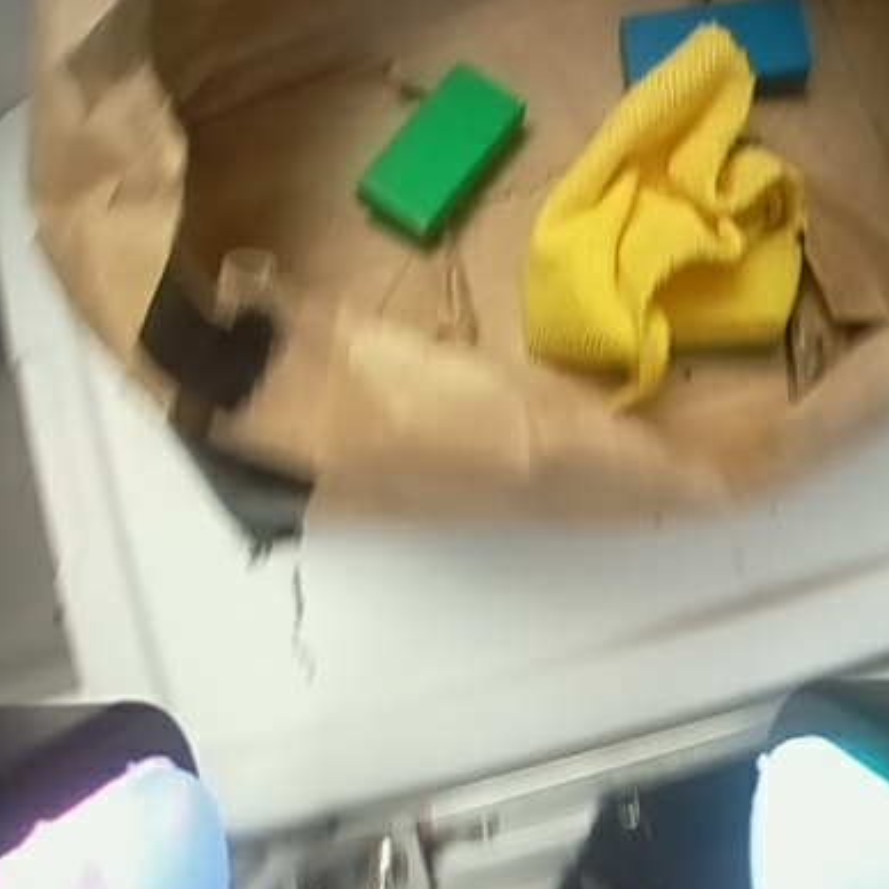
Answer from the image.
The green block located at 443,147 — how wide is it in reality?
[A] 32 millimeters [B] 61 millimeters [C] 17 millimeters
[A] 32 millimeters
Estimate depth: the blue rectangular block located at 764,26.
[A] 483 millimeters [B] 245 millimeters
[B] 245 millimeters
